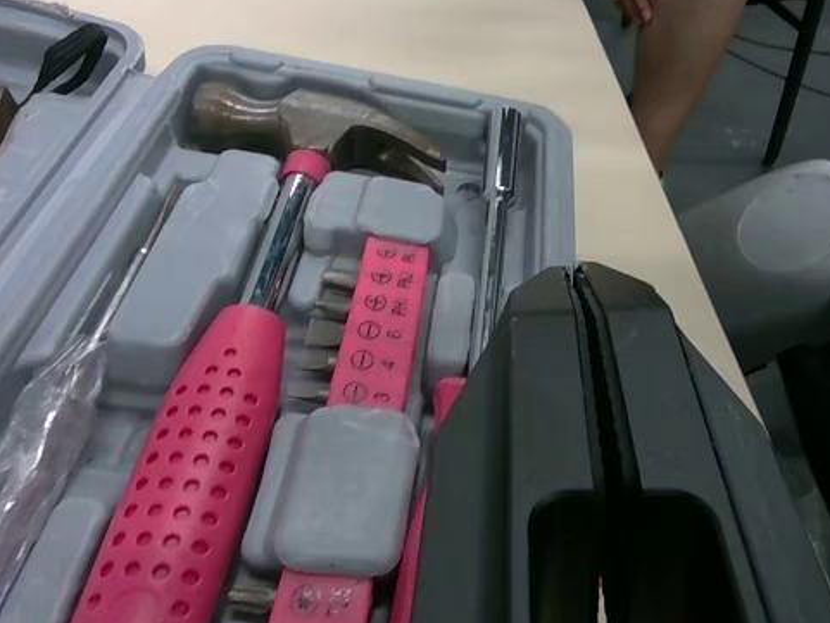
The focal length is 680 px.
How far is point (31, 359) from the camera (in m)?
0.13
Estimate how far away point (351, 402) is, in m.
0.14
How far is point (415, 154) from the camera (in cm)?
18.6
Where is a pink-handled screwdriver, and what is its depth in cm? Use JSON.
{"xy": [175, 528], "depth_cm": 11.3}
